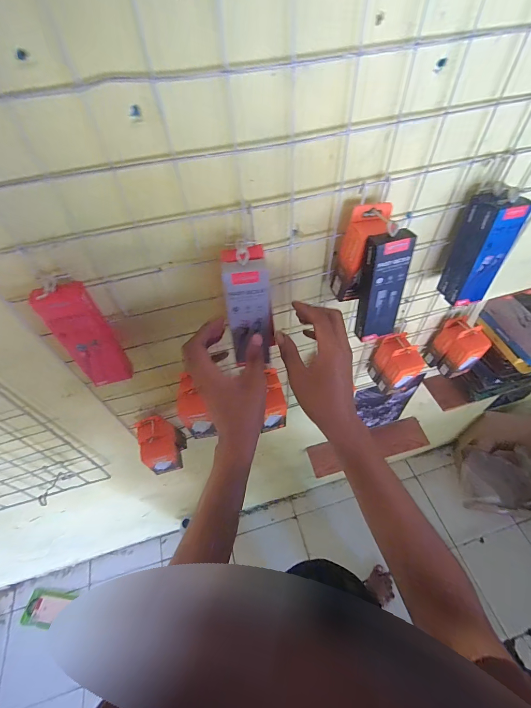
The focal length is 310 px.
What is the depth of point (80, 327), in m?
0.38
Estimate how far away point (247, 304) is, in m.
0.36
